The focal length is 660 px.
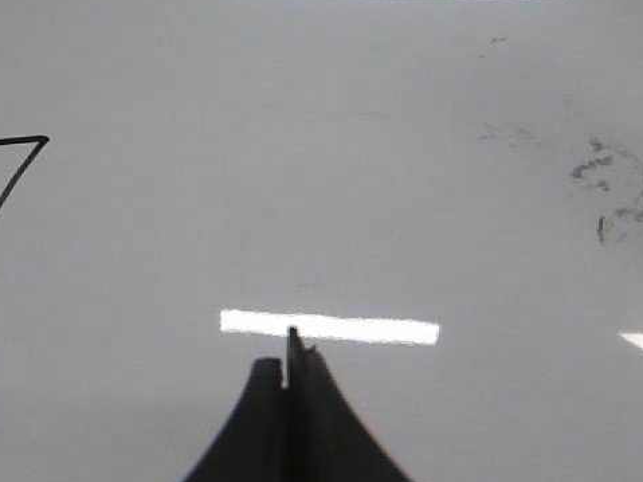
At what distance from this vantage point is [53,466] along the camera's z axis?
31.9cm

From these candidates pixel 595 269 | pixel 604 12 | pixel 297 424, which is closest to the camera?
pixel 297 424

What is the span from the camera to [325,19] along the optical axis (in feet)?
1.23

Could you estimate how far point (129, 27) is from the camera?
1.204 ft

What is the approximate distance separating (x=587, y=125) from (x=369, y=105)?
118 mm

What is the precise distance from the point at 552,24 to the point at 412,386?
216 millimetres

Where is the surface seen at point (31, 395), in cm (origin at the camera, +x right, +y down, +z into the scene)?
(-14.4, 7.7, 32.5)

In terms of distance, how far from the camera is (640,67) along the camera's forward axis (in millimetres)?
379

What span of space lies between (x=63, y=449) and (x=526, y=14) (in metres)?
0.34

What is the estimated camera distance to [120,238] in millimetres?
343

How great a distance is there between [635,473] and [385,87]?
0.756ft

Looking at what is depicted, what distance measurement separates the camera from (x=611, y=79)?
377 millimetres

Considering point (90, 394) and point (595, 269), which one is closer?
point (90, 394)

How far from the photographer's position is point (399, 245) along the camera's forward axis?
35.1 cm

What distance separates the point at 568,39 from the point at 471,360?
0.19 meters

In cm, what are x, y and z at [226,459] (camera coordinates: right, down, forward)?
(-1.2, 2.6, 8.0)

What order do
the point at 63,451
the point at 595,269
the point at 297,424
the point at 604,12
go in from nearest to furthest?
the point at 297,424, the point at 63,451, the point at 595,269, the point at 604,12

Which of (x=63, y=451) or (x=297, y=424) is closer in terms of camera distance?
(x=297, y=424)

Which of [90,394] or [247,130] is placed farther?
[247,130]

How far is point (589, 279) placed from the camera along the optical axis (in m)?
0.35

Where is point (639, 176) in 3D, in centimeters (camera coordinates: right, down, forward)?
(16.9, -3.5, 36.6)

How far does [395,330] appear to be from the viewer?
34.2cm

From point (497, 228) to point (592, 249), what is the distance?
0.163 ft
